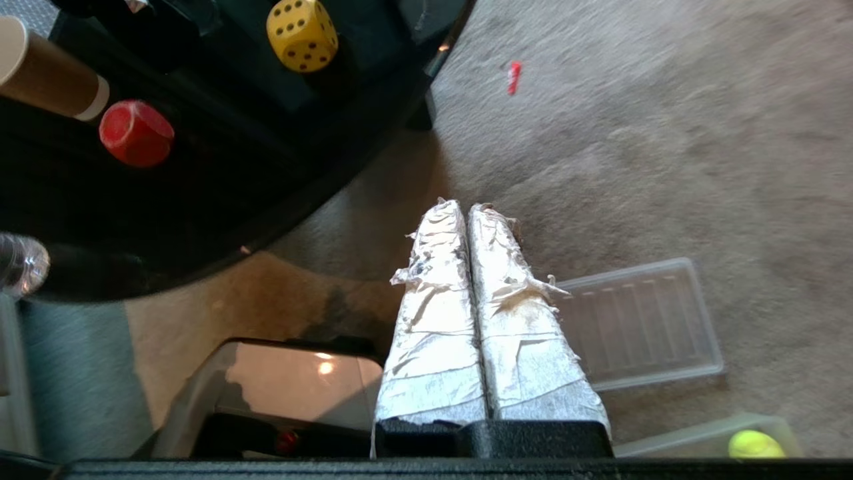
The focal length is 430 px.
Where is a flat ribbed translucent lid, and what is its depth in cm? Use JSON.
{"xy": [644, 327], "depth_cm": 69.5}
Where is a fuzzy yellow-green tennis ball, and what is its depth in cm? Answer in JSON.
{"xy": [756, 445], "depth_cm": 58.5}
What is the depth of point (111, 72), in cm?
52.2
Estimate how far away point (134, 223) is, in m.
0.468
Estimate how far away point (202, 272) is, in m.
0.439
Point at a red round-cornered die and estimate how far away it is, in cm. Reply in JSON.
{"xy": [136, 132], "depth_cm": 43.2}
